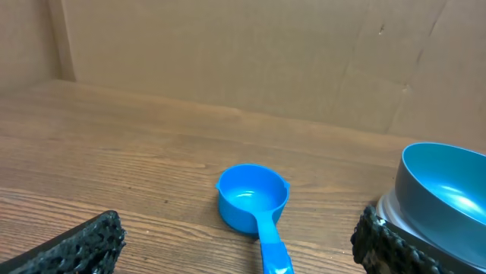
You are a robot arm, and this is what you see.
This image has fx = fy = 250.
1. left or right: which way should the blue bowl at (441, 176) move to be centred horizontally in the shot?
left
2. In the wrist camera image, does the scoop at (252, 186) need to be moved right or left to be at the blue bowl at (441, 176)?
right
